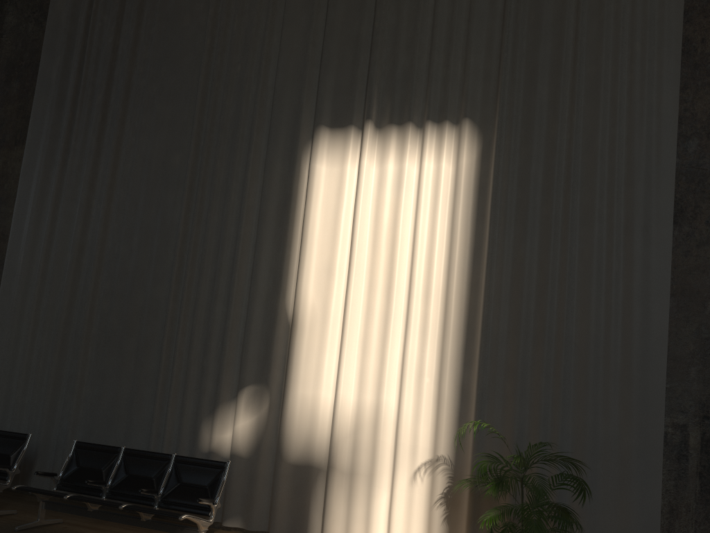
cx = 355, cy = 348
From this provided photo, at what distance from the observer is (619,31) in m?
5.78

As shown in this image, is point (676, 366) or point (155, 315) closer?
point (676, 366)

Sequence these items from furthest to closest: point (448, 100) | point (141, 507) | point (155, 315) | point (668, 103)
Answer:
point (155, 315)
point (448, 100)
point (668, 103)
point (141, 507)

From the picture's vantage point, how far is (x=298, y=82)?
6.84 m

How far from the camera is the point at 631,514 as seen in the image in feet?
17.2

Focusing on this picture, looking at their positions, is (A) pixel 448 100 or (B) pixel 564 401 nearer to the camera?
(B) pixel 564 401

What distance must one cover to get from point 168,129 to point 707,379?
6.39 metres

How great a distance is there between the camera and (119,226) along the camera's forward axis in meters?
7.37

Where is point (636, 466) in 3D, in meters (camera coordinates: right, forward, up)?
(2.44, 5.28, -1.02)

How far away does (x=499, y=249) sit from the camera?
5.90 m

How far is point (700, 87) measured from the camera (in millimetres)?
5662

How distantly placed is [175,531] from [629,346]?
435 cm

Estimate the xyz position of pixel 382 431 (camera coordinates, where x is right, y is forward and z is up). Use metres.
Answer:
(0.27, 5.98, -0.81)

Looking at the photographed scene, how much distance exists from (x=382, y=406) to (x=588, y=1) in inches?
175

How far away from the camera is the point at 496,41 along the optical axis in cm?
619

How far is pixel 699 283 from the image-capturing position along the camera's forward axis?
5453mm

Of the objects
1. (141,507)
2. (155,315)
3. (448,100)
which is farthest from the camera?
(155,315)

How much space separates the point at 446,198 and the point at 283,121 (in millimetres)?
2117

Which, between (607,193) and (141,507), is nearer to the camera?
(141,507)

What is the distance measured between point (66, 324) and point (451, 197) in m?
4.80

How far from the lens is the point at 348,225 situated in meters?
6.45

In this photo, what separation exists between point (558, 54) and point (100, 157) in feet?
17.9

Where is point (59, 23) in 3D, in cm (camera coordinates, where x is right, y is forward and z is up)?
(-394, 811, 432)
